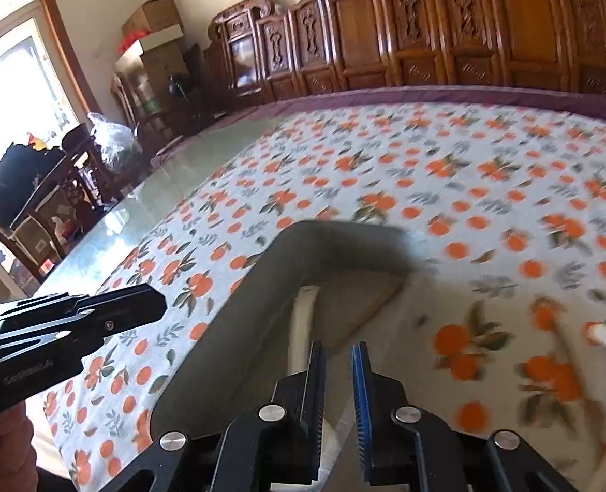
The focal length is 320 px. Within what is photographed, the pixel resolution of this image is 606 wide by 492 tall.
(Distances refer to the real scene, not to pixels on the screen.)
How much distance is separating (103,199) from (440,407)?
1.624 metres

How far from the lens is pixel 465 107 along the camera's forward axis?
1.688ft

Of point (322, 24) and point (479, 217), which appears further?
point (322, 24)

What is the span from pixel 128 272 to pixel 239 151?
36.5 cm

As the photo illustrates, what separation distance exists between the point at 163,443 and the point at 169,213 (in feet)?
1.773

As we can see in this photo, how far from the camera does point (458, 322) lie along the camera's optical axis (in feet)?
0.675

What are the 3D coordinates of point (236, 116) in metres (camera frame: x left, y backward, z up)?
(0.368, -1.593, 0.695)

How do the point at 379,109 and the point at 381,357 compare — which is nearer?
the point at 381,357

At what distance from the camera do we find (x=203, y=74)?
70.89 inches

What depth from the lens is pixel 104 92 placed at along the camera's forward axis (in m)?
1.720

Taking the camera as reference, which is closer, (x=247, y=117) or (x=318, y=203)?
(x=318, y=203)

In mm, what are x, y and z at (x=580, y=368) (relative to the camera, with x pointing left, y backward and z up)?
(-181, -138, -77)

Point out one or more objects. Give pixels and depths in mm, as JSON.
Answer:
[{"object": "tray", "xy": [214, 338], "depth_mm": 215}]

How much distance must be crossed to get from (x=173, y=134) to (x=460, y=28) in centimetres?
155.7

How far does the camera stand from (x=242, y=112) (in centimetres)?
163.5

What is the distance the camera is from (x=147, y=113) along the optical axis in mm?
1709

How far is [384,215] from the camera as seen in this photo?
0.330 metres

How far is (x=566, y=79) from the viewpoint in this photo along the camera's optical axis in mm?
714
